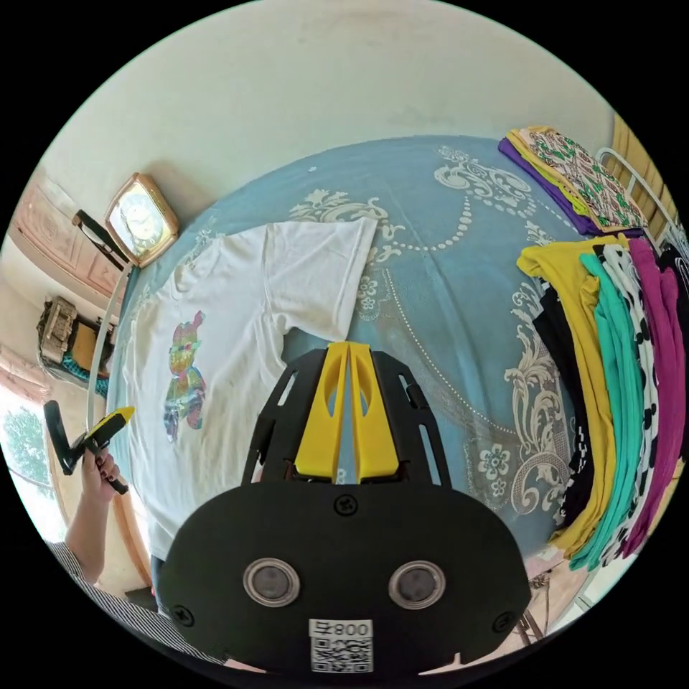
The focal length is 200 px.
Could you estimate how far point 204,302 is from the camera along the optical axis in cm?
34.7

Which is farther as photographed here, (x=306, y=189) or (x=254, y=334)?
(x=306, y=189)

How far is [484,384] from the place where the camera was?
0.18 metres

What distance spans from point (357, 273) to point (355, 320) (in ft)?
0.24

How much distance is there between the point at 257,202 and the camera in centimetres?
41.9

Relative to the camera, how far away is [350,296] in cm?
26.0

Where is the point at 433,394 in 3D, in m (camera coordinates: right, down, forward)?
(0.092, 0.045, 0.197)

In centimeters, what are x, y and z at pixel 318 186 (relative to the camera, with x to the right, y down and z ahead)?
(-6.4, -37.6, 36.8)

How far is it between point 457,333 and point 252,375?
0.27 m

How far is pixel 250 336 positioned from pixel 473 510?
1.017 feet

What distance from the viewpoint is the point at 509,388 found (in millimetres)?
174

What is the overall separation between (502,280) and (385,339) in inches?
7.09

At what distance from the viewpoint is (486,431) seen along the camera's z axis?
0.554ft

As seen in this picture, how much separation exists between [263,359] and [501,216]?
1.461 feet

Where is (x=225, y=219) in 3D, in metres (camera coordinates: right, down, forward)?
(-0.349, -0.377, 0.445)

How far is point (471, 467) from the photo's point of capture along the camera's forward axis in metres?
0.16

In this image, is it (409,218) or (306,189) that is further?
(306,189)

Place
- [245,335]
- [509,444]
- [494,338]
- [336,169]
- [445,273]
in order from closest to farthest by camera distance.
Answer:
[509,444] < [494,338] < [445,273] < [245,335] < [336,169]

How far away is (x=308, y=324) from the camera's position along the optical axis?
0.26 metres

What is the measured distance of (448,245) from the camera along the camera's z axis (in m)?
0.24

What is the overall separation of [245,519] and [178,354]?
1.425ft

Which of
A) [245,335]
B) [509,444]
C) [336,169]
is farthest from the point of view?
[336,169]

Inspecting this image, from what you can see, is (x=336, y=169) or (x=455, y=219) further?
(x=336, y=169)
